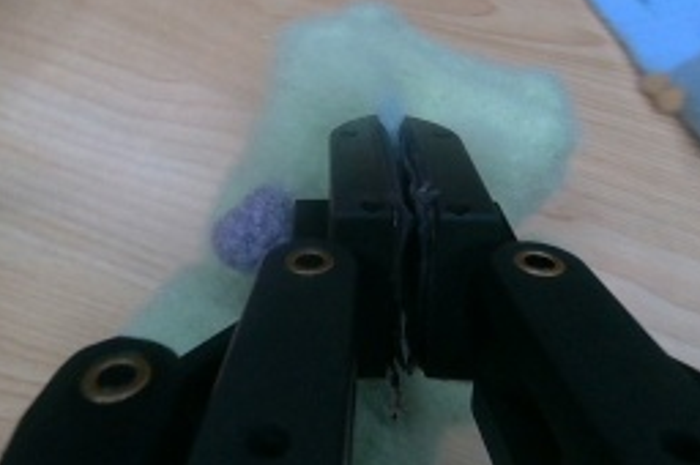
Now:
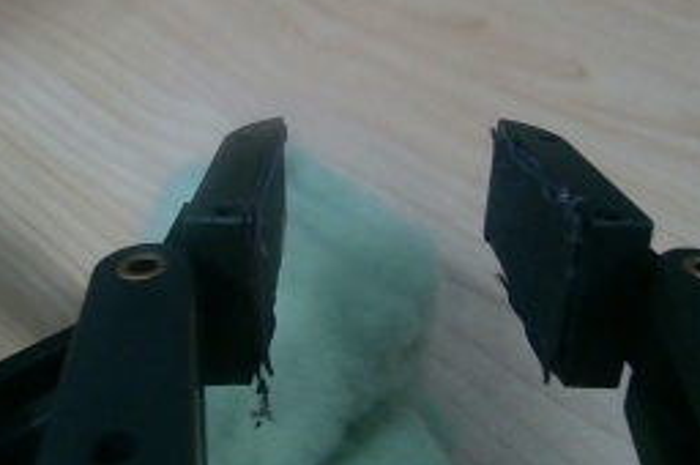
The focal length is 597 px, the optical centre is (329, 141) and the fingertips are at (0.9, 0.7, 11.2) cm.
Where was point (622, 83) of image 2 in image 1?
[522, 12]
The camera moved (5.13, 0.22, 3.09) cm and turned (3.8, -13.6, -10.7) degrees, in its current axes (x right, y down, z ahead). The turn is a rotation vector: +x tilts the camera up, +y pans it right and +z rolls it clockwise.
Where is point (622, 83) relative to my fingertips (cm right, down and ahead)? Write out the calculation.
Same point in image 1: (522, 12)
Lens distortion: small
With the camera's turn undone = (522, 12) rotated by (-3.8, 13.6, 10.7) degrees = (711, 96)
Disparity in x = 711 - 622 = 89 px
Pixels from centre = 711 - 329 = 382 px
Depth = (focal length * move right - pixels from centre * move ahead) / disparity = (597 * 5.13 - 382 * 3.09) / 89 = (3062.61 - 1180.38) / 89 = 1882.23 / 89 = 21.1 cm
Right of the camera = (x - centre x) * depth / focal length = (622 - 329) * 21.1 / 597 = 10.4 cm
Down from the camera = (y - centre y) * depth / focal length = (83 - 141) * 21.1 / 597 = -2.0 cm
Offset = (right, down, depth) - fingertips = (10.4, -2.0, 21.1) - (0.9, 0.7, 11.2) = (9.5, -2.7, 9.9) cm
Between the fingers? no
